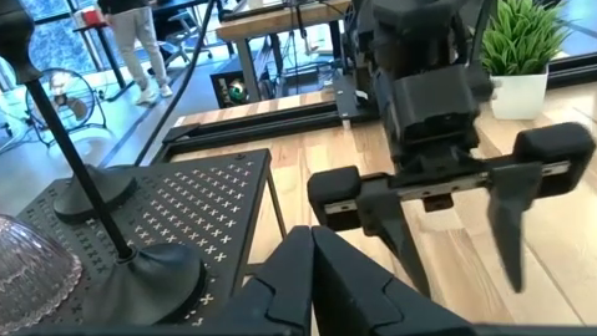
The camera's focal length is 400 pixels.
**Which one's nearer, the spot at (496, 265) or the spot at (222, 69)?**
The spot at (496, 265) is closer to the camera.

**Which one's nearer, the spot at (425, 36) or the spot at (0, 162)?**
The spot at (425, 36) is closer to the camera.

**Which one's nearer, the spot at (57, 167) or the spot at (401, 74)?**
The spot at (401, 74) is closer to the camera.

**How far away does the spot at (55, 252) sit from the point where this was shot (cm)?**
About 25.3 cm from the camera.

**Distance of the spot at (425, 36) relative to the spot at (55, 252) (cm)?**
Just about 27.6 cm.

